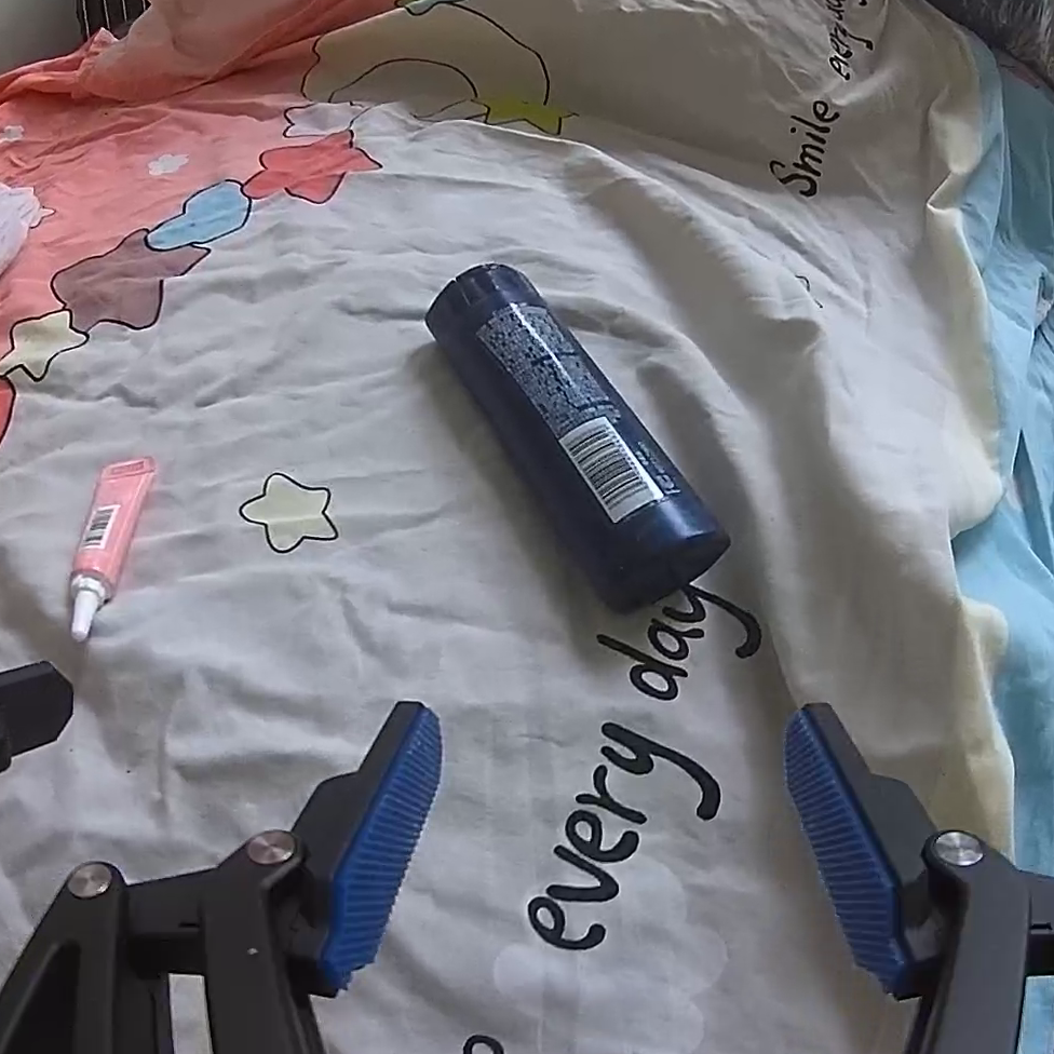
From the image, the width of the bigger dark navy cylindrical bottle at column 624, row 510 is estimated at thirty-eight millimetres.
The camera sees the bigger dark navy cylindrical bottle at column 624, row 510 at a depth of one hundred seventy-six millimetres.
